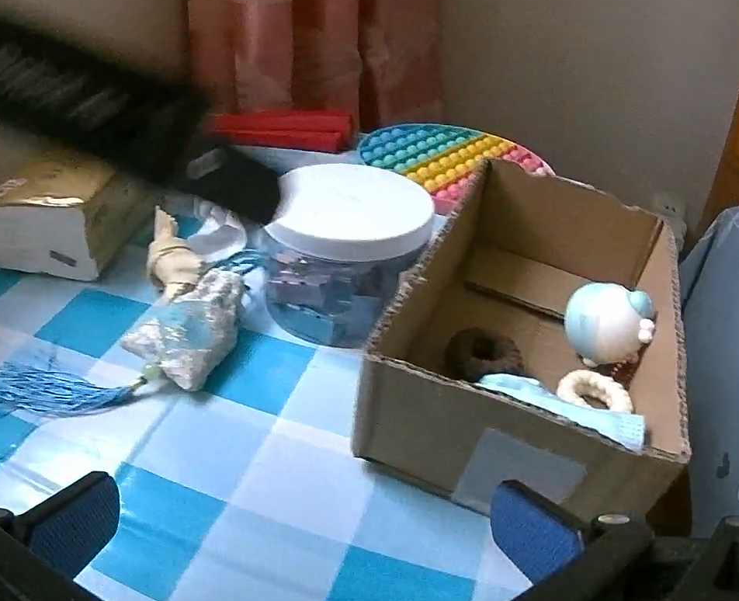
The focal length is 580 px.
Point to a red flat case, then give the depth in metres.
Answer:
(281, 130), 0.556 metres

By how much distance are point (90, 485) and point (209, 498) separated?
0.124 meters

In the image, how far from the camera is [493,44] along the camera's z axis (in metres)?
1.101

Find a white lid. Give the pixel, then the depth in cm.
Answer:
(348,250), 28.5 cm

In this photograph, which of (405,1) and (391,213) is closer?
(391,213)

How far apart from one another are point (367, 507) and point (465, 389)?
7.3cm

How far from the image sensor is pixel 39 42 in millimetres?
84

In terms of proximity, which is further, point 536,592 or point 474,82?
point 474,82

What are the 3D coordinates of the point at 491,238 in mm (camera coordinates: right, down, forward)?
(87, -44, 404)

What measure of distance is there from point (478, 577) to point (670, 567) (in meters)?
0.142

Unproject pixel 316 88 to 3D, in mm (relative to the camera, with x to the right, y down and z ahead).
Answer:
(-67, -288, 745)

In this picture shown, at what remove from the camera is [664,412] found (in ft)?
0.733

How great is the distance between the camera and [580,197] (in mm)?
364

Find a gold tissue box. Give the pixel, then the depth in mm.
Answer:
(56, 215), 320 mm

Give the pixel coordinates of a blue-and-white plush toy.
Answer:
(611,316)

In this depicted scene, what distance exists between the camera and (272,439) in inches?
10.29

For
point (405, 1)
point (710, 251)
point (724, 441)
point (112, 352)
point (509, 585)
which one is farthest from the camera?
point (710, 251)

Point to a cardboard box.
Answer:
[522,467]

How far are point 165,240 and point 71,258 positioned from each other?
2.55 inches

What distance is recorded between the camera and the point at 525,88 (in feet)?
3.711

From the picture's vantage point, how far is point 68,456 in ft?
0.775

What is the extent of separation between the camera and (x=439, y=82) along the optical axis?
3.793ft

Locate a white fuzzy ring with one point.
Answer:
(595, 391)
